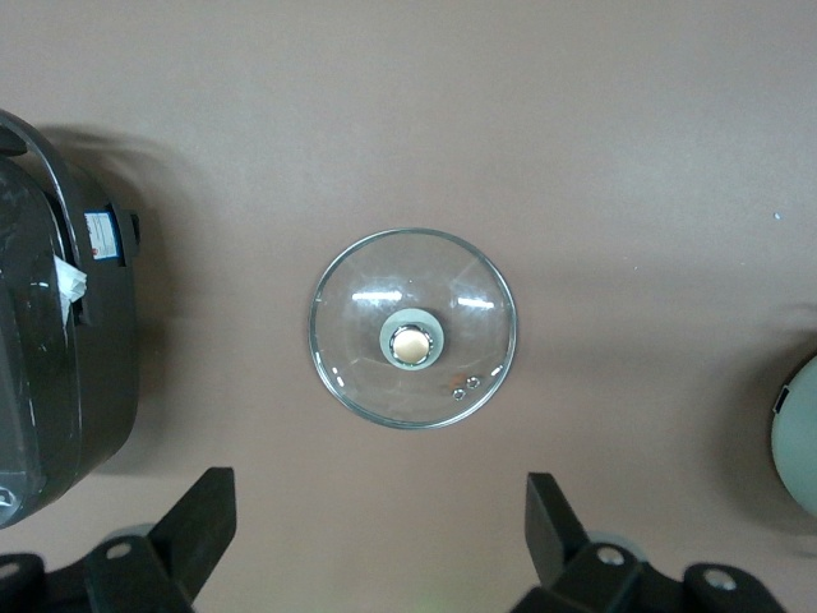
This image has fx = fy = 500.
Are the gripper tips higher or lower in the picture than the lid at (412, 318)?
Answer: lower
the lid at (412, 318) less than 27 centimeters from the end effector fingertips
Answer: no
